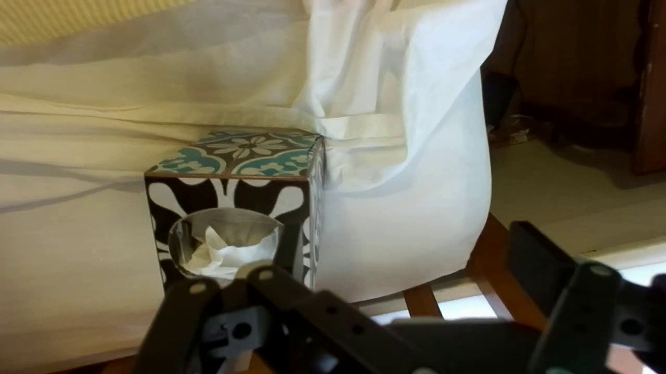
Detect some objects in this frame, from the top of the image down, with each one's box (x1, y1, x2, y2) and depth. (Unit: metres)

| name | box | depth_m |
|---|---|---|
| white bed sheet | [0, 0, 506, 192] | 0.337 |
| white bed sheet | [0, 74, 490, 372] | 0.437 |
| wooden bed frame | [57, 214, 643, 374] | 0.450 |

